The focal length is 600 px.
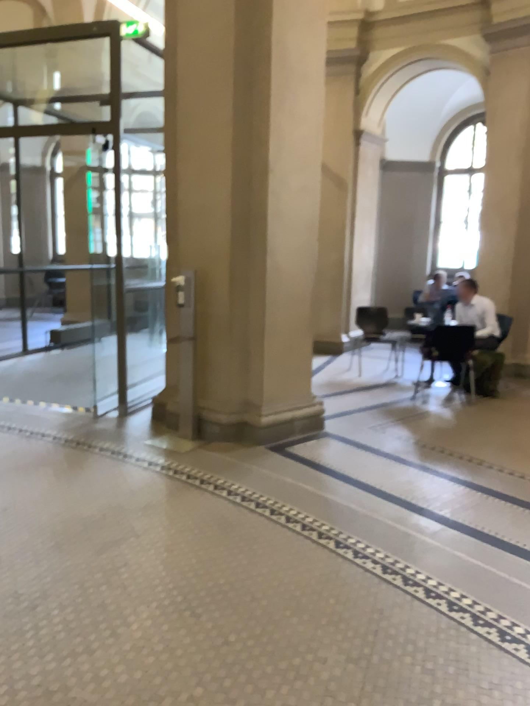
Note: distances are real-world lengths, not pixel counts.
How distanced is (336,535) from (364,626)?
765 mm

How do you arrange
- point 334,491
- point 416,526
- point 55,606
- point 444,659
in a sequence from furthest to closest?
1. point 334,491
2. point 416,526
3. point 55,606
4. point 444,659

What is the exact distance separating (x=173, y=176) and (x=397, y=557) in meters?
3.32

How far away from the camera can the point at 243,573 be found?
279 cm

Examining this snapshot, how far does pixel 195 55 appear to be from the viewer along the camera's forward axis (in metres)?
4.45

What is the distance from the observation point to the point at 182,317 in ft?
15.8

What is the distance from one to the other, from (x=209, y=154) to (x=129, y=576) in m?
3.09

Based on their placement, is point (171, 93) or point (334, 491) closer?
point (334, 491)

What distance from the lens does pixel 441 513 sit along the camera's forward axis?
3.50 metres

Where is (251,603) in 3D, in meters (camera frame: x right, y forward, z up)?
(-0.06, 2.56, -1.09)

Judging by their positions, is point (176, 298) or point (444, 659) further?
point (176, 298)

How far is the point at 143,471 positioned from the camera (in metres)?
4.00

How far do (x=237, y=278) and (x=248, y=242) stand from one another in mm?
286

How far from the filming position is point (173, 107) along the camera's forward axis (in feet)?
15.2

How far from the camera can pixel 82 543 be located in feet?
9.98

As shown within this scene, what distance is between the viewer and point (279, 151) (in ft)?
14.5

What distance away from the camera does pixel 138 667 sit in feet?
7.09

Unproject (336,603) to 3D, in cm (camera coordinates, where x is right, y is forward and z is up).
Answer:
(31, 258, -110)

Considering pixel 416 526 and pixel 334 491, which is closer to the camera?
pixel 416 526

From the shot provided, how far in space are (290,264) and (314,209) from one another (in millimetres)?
513

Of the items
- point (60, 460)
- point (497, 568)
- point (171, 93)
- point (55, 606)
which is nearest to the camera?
point (55, 606)

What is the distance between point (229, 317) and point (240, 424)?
86 cm

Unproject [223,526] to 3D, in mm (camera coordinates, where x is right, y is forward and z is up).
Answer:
(-232, 3250, -961)
